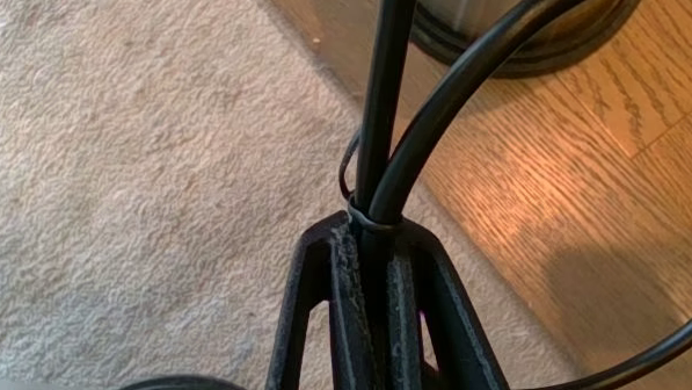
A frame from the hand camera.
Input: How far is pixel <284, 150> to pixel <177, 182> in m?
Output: 0.091
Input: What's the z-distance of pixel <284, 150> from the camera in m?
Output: 0.621
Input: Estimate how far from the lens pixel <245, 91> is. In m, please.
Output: 0.633
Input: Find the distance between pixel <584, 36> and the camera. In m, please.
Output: 0.624
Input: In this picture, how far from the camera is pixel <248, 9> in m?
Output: 0.648
